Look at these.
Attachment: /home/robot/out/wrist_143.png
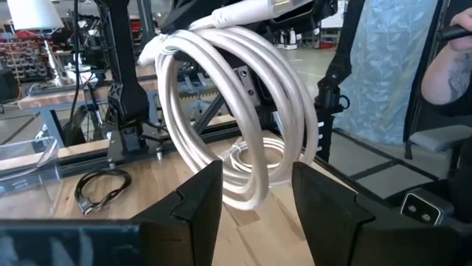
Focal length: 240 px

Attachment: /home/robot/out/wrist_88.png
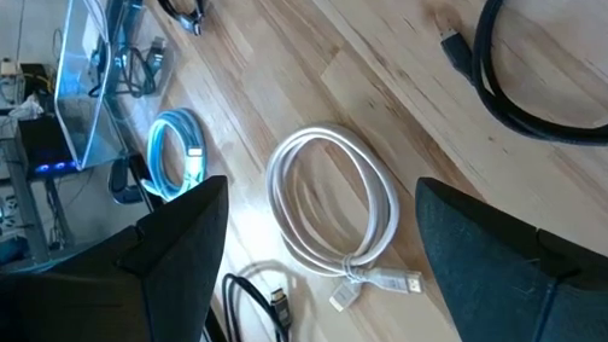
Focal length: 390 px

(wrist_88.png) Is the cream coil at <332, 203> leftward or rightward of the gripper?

right

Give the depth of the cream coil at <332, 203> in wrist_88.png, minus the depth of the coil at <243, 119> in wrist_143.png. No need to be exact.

0.24 m

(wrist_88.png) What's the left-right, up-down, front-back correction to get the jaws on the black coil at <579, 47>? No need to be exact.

right: 0.15 m / up: 0.03 m / forward: 0.13 m

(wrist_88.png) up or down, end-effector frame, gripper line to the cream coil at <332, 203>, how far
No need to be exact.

down: 0.13 m

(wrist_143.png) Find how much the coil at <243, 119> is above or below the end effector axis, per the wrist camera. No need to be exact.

up: 0.02 m

